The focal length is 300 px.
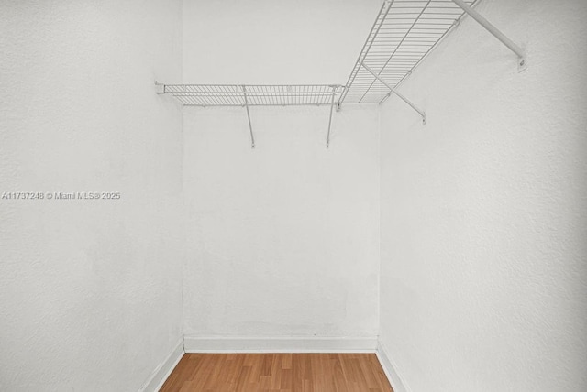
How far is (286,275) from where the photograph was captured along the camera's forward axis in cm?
218

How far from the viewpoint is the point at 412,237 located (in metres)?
1.59

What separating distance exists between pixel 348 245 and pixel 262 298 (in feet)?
2.39

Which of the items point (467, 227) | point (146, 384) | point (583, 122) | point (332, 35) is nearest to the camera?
point (583, 122)

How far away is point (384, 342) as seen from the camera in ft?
6.70

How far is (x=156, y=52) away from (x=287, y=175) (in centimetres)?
110

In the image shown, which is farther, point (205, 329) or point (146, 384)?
point (205, 329)

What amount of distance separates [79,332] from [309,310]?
1430mm

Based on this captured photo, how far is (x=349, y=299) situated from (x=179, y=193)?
4.68 ft

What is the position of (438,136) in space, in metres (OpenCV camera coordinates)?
(0.62, -0.25, 1.29)

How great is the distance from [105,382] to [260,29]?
7.26ft

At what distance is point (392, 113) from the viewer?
1.91m

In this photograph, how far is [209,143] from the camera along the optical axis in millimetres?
2158

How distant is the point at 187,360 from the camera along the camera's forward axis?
6.81ft

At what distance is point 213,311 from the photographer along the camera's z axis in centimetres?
219

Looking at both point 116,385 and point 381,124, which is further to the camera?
point 381,124

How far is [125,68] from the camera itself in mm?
1443

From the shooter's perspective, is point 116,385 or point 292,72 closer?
point 116,385

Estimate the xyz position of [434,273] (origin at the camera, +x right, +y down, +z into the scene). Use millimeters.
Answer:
(619, 341, 1329)

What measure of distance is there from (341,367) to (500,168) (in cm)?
164

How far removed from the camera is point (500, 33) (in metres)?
0.82

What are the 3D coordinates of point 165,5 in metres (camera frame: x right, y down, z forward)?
(-0.80, -1.19, 1.89)

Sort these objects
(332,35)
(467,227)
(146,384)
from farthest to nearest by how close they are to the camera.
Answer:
1. (332,35)
2. (146,384)
3. (467,227)
